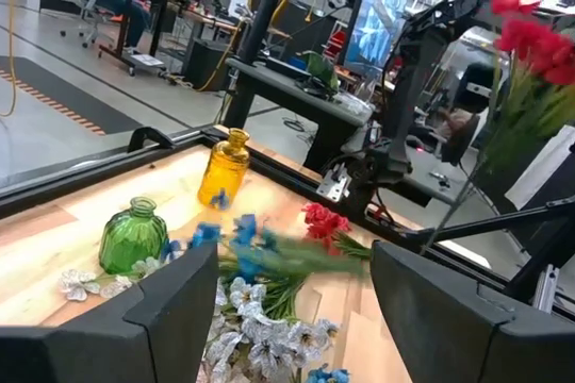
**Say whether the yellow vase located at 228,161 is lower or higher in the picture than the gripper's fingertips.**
higher

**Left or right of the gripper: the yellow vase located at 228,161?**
left

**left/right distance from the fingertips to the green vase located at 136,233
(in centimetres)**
14.8 left

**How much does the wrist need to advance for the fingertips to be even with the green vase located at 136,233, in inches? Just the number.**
9.1

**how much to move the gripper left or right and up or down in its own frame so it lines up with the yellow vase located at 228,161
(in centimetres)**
7.0 left, 8.0 down

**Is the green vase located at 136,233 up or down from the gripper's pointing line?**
down

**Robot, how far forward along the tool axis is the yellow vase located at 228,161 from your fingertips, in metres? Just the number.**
0.428

